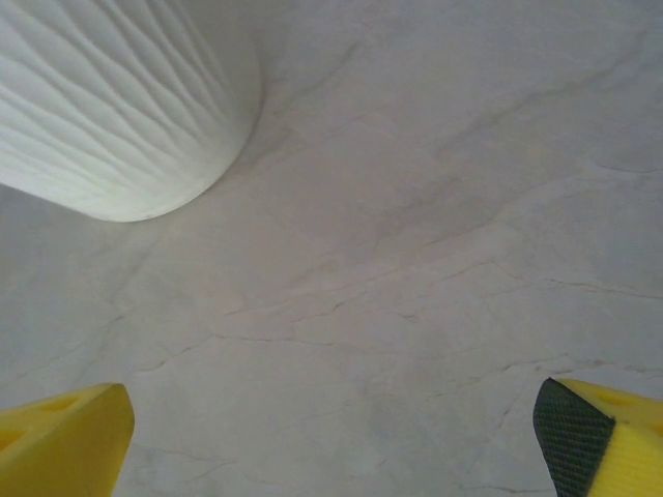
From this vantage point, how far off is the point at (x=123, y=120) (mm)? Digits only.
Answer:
228
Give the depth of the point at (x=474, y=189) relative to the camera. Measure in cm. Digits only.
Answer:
28.4
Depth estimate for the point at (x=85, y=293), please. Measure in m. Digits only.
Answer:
0.332
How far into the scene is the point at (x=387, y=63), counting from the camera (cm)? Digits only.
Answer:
33.0
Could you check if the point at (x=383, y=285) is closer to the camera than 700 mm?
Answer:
yes
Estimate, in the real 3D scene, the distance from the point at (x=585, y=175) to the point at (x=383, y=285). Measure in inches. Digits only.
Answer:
6.0
